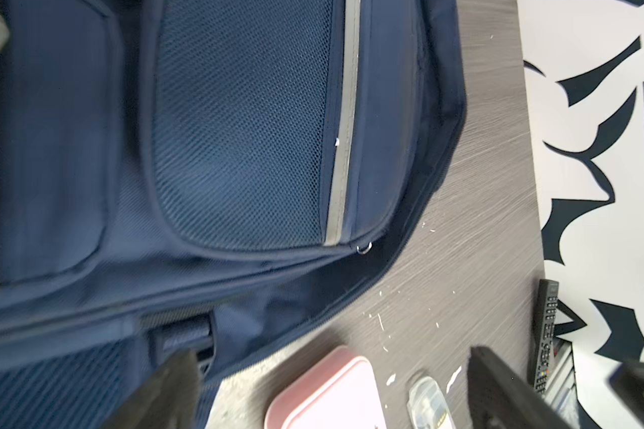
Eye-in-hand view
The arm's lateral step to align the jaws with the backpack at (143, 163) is 0.079 metres left.
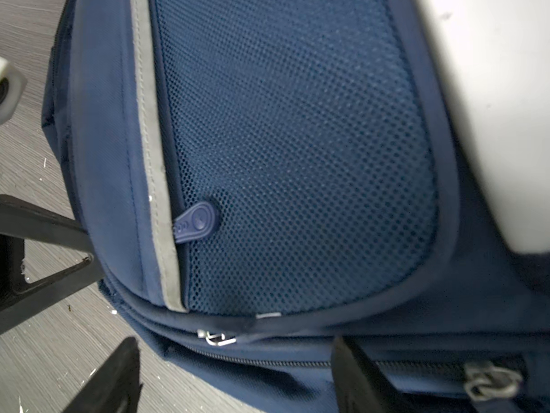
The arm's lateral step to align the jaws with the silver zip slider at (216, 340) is 0.012 metres left.
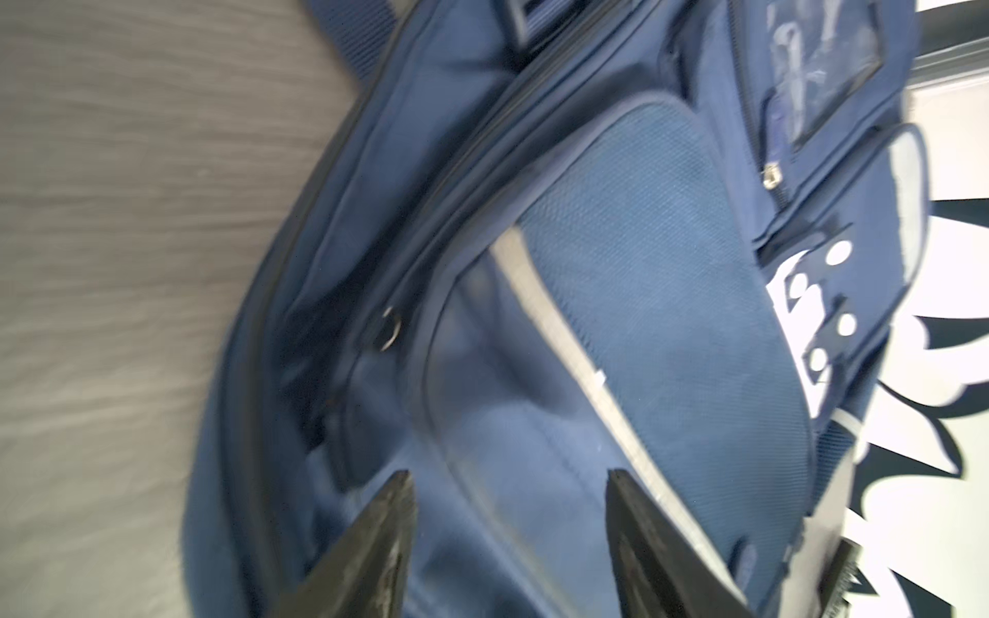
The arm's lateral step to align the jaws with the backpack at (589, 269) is 0.029 metres right.
